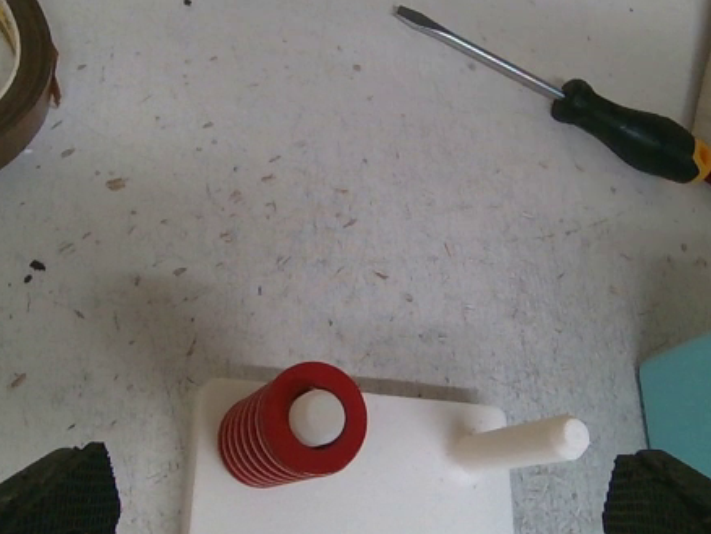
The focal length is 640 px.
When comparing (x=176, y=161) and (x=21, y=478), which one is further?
(x=176, y=161)

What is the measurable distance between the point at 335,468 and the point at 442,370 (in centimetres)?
11.0

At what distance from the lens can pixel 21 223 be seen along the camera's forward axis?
215 mm

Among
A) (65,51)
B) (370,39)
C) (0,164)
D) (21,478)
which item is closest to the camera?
(21,478)

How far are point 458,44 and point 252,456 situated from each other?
0.25 metres

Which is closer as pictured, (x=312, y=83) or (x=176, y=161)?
(x=176, y=161)

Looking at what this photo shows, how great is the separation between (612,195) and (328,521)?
9.38 inches

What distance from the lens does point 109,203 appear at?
0.23 meters

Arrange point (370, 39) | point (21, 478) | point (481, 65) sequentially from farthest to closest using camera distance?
point (481, 65), point (370, 39), point (21, 478)

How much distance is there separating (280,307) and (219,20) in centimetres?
13.3

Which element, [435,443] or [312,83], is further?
[312,83]

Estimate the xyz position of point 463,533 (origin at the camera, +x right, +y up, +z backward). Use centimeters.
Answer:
(3.8, -9.5, -22.5)

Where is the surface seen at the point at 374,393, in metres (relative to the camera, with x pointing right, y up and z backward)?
(0.007, -0.046, -0.231)

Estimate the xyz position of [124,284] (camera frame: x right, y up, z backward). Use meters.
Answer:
(-0.081, -0.006, -0.222)

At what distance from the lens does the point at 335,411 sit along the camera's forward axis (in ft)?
0.53

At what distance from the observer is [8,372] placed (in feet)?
0.65

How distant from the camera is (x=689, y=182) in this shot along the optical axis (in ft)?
1.24

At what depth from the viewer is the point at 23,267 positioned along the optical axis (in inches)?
8.28

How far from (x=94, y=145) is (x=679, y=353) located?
0.26 m

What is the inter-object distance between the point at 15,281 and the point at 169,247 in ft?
0.17

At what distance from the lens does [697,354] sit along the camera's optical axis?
26.5 cm

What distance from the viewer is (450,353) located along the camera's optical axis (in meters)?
0.27

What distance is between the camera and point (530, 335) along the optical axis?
288 mm
